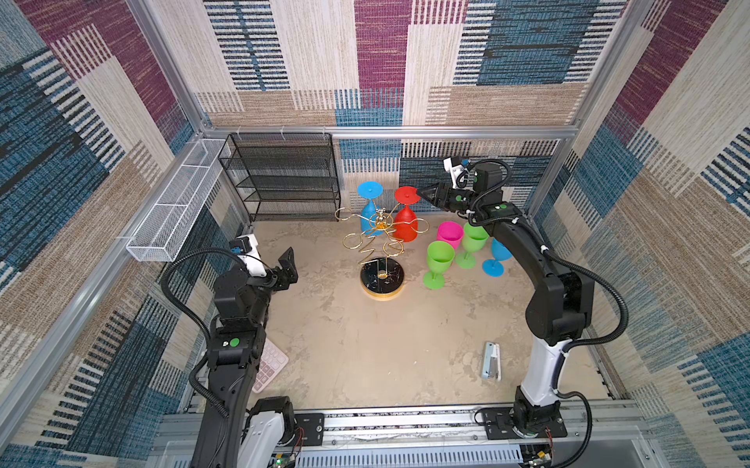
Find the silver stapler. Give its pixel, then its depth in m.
(492, 353), 0.846 m
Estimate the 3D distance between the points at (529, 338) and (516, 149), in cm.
64.3
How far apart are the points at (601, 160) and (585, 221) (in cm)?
19.3
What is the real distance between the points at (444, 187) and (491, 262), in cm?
42.5
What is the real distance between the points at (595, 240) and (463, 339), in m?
0.508
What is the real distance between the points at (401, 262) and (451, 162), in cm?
41.7
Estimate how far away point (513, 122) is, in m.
0.967
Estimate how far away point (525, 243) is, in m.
0.595
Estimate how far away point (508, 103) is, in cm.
91.4
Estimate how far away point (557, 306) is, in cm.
51.8
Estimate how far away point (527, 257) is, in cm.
58.5
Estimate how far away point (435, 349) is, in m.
0.874
